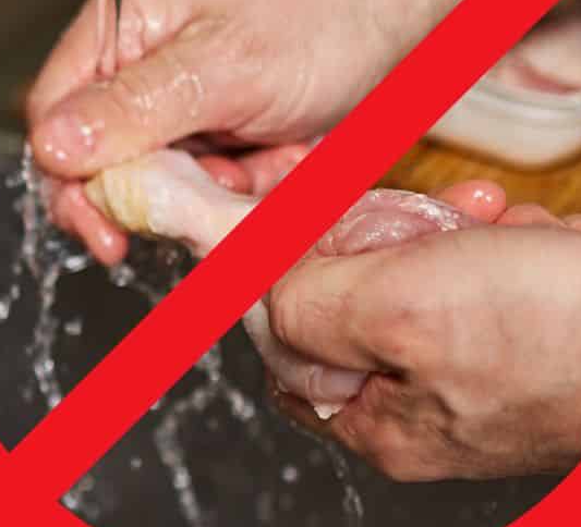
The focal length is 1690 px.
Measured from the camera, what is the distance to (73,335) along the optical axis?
770 mm

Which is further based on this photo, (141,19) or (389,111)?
(141,19)

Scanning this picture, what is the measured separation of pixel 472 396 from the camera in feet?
1.62

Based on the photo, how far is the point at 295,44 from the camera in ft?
2.19

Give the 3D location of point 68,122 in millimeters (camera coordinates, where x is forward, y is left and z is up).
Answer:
(612, 80, 51)

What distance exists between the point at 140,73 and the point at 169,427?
0.23 meters

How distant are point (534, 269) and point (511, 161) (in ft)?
0.97

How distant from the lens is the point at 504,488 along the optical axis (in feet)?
2.32

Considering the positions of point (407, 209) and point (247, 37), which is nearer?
point (407, 209)

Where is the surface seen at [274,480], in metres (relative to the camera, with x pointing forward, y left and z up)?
(0.80, 0.01, -0.10)

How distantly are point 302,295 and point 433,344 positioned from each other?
46 mm

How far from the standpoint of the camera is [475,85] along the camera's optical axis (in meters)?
0.76

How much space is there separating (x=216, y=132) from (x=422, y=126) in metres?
0.20

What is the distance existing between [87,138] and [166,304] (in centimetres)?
18

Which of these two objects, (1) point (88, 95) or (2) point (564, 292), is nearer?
(2) point (564, 292)

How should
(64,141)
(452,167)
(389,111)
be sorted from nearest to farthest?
(389,111), (64,141), (452,167)

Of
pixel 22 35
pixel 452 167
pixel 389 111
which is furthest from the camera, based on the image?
pixel 22 35

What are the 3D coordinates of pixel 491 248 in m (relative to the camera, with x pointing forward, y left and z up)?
(0.48, -0.06, 0.00)

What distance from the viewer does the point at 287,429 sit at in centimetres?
78

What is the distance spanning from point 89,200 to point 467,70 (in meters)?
0.19

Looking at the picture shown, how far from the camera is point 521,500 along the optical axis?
0.70 meters

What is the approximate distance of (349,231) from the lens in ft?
1.78

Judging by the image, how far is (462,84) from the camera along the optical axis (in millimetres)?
491
